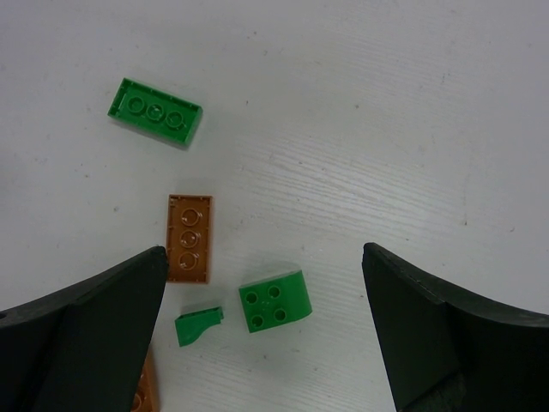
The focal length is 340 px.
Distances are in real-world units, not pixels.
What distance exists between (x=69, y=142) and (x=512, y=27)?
36.9cm

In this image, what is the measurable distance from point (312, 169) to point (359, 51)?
0.105 metres

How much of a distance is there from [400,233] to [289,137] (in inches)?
4.43

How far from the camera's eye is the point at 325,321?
0.252m

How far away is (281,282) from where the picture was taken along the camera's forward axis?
0.235 m

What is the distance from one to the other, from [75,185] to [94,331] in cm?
20.5

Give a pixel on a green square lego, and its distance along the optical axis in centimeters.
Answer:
(274, 300), 23.3 centimeters

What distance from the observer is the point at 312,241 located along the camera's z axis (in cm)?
25.8

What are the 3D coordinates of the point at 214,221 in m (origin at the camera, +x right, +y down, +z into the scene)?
(-0.046, 0.009, 0.257)

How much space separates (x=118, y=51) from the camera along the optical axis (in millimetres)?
268

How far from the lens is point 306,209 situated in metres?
0.260

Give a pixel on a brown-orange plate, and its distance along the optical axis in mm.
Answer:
[190,238], 248 mm

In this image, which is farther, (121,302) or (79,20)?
(79,20)

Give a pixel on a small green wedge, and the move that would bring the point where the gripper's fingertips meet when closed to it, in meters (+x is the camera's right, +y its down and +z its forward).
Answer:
(198, 326), offset (-0.049, 0.063, 0.088)

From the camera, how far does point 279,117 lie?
0.266 metres

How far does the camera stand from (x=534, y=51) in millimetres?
276

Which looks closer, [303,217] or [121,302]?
[121,302]

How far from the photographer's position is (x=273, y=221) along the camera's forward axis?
25.8 cm

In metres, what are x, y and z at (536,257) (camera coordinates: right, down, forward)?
(0.202, 0.038, 0.260)

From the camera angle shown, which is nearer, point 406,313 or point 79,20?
point 406,313
